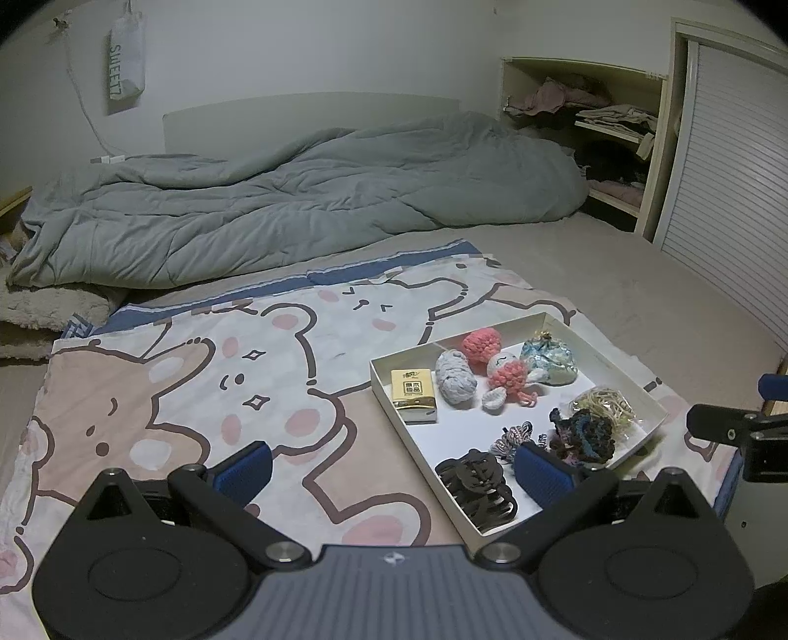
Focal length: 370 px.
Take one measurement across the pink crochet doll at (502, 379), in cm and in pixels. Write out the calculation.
True span ≈ 13.2 cm
Endpoints: (461, 345), (533, 405)
Span in pixels = √((533 − 461)² + (405 − 345)²) = 94 px
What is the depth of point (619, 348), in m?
0.608
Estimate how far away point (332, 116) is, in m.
1.122
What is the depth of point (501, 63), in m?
1.223
